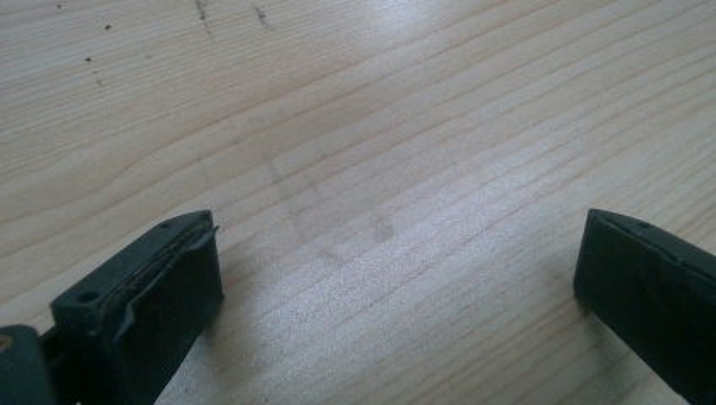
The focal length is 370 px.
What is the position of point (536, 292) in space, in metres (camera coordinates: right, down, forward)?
(0.047, 0.024, 0.097)

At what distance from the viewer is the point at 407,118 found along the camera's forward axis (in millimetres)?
122

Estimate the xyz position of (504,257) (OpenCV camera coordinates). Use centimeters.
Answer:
(4.0, 1.5, 10.2)

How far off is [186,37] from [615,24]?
0.17 m

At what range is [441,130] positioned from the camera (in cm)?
12.0

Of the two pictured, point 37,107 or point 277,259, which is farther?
point 37,107

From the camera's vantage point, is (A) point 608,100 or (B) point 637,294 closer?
(B) point 637,294

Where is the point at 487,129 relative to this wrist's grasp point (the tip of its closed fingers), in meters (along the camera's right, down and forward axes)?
(0.033, -0.032, 0.007)

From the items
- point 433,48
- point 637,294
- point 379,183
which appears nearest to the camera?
point 637,294

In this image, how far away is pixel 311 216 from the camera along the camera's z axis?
10.7 cm

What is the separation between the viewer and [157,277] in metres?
0.07

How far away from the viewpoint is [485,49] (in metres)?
0.14

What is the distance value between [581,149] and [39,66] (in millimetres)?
193

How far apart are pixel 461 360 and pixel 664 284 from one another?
0.05m

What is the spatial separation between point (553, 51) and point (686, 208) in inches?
2.73

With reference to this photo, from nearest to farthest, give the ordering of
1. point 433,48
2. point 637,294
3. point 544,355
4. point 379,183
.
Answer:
1. point 637,294
2. point 544,355
3. point 379,183
4. point 433,48

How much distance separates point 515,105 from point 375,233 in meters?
0.07

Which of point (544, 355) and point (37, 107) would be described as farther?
point (37, 107)

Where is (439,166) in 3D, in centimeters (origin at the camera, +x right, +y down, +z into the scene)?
(2.5, -1.1, 11.4)

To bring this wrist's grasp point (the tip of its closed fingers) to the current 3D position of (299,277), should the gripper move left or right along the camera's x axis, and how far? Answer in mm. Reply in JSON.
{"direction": "left", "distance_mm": 26}

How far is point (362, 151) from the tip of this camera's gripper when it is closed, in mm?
26

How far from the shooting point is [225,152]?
0.385 ft

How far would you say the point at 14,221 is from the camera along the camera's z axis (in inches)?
4.25

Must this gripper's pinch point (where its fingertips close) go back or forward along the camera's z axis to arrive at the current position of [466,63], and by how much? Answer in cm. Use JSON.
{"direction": "forward", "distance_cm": 2.0}

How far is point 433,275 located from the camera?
10.0cm

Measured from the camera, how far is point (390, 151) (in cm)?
11.7

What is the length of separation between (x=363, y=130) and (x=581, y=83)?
3.16 inches
